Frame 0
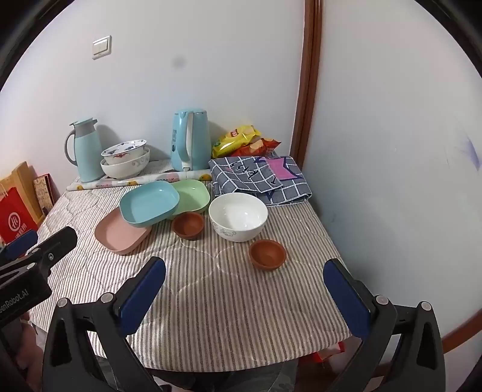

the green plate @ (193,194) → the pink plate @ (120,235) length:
23.0 centimeters
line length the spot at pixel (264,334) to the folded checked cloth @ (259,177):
40.5 centimeters
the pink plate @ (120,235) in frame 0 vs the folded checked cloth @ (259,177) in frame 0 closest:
the pink plate
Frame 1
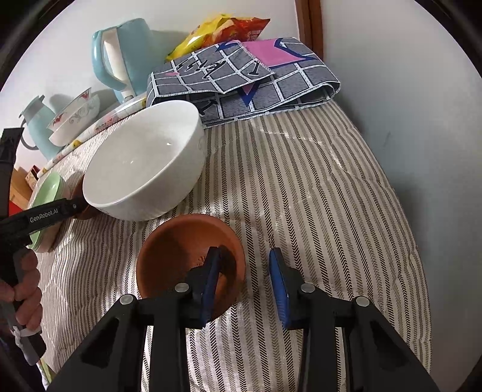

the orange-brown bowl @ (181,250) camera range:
12.3 centimeters
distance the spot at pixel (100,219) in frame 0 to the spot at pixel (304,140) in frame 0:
78.9 centimeters
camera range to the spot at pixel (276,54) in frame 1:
20.2 centimeters
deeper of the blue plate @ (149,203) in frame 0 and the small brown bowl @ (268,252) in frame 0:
the blue plate
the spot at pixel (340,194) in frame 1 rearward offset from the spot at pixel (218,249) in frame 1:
3.0 centimeters
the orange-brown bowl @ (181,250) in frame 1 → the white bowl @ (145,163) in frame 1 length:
10.5 centimeters
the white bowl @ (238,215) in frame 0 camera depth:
42.5 centimeters
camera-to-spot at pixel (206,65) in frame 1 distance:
22.2 centimeters
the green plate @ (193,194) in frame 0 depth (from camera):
50.8 centimeters
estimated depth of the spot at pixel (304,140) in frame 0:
71.4 centimeters
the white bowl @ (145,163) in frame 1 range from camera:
16.8 centimeters
